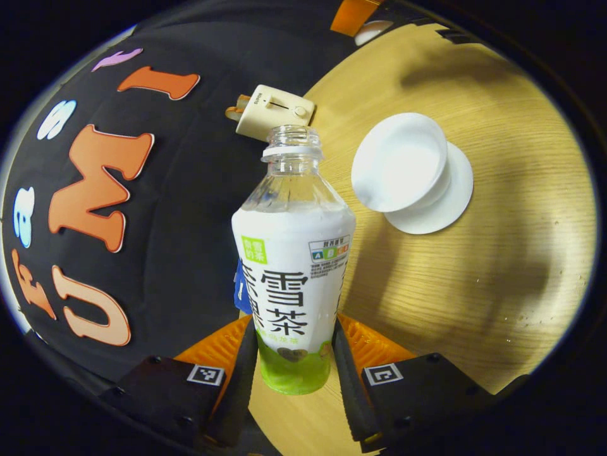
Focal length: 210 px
Q: Is it the spot at (288,308) or the spot at (198,229) that's farther from the camera?
A: the spot at (198,229)
Q: How far off is the spot at (312,335) from whoever took this picture?
A: 0.093 meters
Q: I want to know how far the spot at (168,265) is from the camera.
A: 0.445 meters
Q: Let me know the depth of the spot at (173,122).
A: 0.411 meters
Q: Depth reading at the spot at (160,120)?
A: 0.386 meters
Q: Is distance camera to the spot at (156,119) smaller than 0.2 meters?
A: no
